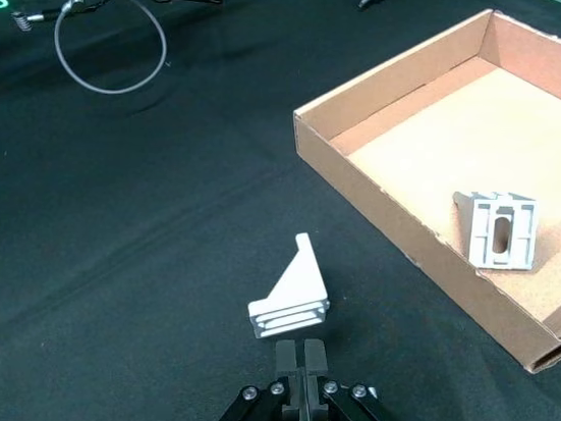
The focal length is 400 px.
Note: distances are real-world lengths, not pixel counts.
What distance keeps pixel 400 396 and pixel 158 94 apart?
31.1cm

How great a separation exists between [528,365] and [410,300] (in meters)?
0.063

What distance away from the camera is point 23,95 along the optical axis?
38.1 centimetres

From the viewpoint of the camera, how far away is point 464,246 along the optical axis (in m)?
0.244

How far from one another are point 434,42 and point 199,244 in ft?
0.778

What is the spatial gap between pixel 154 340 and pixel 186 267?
1.93 inches

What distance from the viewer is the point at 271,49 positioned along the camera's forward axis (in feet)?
1.298

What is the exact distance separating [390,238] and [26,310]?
23.3 cm

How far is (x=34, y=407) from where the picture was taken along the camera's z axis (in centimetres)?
21.2

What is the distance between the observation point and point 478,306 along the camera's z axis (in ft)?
0.693

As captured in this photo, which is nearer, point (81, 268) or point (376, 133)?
point (81, 268)

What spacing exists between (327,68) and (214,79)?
105 mm

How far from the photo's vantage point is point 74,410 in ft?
0.687

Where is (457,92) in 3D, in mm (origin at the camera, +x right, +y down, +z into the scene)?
(147, -98, 334)

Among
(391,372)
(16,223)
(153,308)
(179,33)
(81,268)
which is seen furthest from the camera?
(179,33)

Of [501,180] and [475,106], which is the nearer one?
[501,180]

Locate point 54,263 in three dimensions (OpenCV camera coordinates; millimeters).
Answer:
(-153, 36, 265)

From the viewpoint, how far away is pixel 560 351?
180mm

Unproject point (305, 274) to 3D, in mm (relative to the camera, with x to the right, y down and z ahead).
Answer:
(13, 33, 207)

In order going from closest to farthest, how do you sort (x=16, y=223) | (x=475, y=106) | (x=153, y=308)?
(x=153, y=308), (x=16, y=223), (x=475, y=106)

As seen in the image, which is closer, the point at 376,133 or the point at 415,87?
the point at 376,133

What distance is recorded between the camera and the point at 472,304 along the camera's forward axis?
0.215m

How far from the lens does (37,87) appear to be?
1.269 feet
